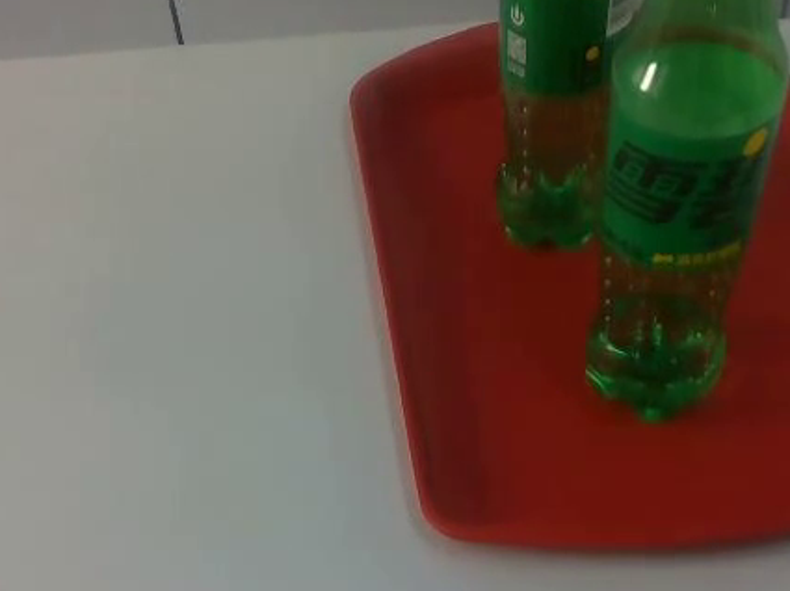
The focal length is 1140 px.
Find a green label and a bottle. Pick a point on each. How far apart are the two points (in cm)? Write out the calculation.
Green label: at (683, 197), depth ≈ 41.4 cm
Bottle: at (699, 77), depth ≈ 38.9 cm
Offset across the image ≈ 3.5 cm
Depth offset = 41.4 - 38.9 = 2.5 cm
Straight-line distance = √(offset across the image² + depth offset²) = √(3.5² + 2.5²) = 4.3 cm
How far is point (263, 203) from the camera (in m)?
0.622
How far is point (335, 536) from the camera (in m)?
0.479
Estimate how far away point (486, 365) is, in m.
0.538
